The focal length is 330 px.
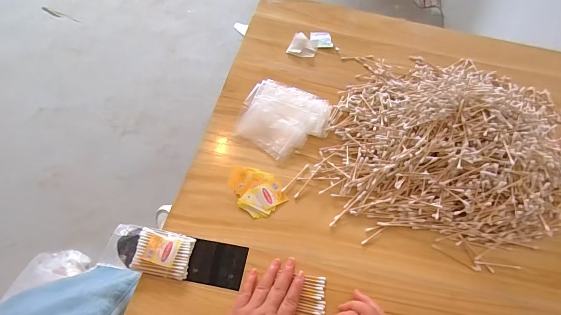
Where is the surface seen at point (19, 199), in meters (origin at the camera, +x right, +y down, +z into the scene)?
(-0.817, 0.133, 1.025)

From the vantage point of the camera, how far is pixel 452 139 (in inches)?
20.89

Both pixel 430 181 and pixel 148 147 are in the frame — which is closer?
pixel 430 181

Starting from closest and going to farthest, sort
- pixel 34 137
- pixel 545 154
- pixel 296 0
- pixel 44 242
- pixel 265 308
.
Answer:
pixel 265 308 < pixel 545 154 < pixel 296 0 < pixel 44 242 < pixel 34 137

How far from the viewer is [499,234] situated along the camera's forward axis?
1.651 feet

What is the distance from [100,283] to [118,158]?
2.413 feet

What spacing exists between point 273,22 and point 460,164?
0.493m

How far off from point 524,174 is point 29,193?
1.294 m

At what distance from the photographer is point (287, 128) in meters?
0.582

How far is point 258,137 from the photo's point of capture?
1.890 ft

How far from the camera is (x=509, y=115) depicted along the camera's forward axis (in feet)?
1.792

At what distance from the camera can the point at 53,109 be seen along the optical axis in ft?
3.867

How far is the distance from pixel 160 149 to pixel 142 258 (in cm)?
75.4

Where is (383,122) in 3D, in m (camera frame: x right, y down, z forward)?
(0.179, -0.061, 0.570)

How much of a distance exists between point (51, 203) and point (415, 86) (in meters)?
1.120

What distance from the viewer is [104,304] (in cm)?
42.5

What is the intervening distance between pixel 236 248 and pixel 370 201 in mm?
222

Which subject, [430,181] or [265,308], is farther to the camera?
[430,181]

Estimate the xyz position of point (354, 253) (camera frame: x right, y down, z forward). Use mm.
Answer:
(112, 145, 493)

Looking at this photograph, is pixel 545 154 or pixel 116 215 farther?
pixel 116 215

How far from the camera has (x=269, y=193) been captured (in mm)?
525

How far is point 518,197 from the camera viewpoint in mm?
498

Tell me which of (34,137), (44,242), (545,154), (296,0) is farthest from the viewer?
(34,137)
